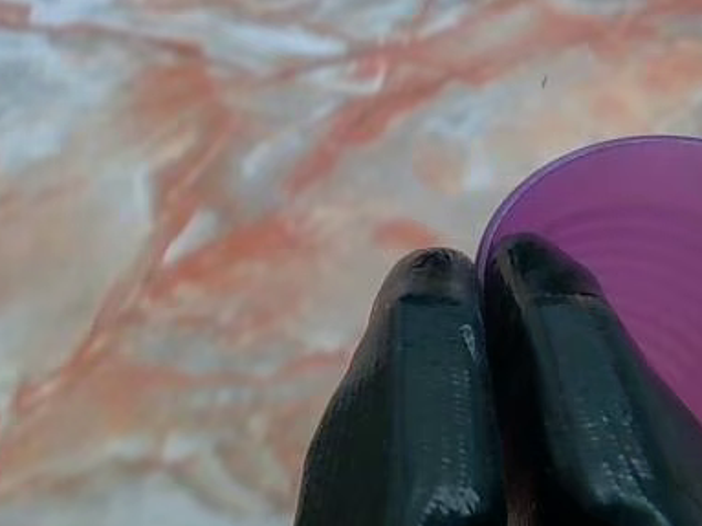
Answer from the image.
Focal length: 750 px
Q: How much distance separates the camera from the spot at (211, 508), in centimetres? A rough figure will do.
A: 21
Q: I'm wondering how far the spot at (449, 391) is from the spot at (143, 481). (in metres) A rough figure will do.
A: 0.18
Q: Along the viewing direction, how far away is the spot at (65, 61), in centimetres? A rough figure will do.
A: 38
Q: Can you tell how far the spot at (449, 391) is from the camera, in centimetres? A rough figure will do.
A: 7
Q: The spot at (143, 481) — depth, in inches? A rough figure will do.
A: 9
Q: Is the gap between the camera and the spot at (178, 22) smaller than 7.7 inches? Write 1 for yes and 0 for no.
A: 0
